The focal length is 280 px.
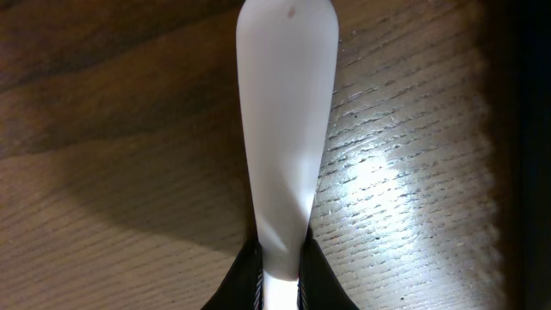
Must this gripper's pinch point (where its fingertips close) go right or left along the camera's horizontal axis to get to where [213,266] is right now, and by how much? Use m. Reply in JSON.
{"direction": "left", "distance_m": 0.022}

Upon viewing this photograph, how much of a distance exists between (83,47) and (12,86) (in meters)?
0.02

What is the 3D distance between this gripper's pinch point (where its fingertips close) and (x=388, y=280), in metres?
0.05

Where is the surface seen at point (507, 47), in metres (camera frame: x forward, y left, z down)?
(0.067, -0.056, -0.026)

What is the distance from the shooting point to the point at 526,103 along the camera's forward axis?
0.07 metres

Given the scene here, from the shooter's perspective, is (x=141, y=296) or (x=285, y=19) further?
(x=141, y=296)

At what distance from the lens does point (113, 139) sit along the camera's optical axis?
76 millimetres

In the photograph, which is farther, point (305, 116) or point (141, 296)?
point (141, 296)

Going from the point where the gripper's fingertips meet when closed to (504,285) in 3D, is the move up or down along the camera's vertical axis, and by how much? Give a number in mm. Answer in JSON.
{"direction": "down", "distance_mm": 17}

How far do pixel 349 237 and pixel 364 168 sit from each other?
0.03 meters

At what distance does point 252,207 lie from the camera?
88 millimetres

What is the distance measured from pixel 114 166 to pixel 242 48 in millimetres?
50

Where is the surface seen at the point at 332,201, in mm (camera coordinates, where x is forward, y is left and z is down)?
(88, -17, 15)

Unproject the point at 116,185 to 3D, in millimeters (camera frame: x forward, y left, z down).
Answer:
(83, 48, 9)

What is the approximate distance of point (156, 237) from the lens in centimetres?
9.3

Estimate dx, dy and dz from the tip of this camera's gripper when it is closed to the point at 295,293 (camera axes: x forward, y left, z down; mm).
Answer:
(4, -7, 15)

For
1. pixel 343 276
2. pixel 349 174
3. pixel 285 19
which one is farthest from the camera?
pixel 343 276

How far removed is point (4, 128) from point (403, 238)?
123mm

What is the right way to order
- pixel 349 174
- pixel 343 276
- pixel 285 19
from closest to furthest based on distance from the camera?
pixel 285 19
pixel 349 174
pixel 343 276

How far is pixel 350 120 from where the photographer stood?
0.245 ft

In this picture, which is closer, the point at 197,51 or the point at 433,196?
the point at 197,51

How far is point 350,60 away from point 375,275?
0.262 feet

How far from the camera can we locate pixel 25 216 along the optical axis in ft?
0.29

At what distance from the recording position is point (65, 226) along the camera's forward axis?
0.09 metres

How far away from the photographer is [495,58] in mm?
68

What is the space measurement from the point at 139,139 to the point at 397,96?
7.0 centimetres

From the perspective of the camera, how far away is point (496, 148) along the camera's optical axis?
80 mm
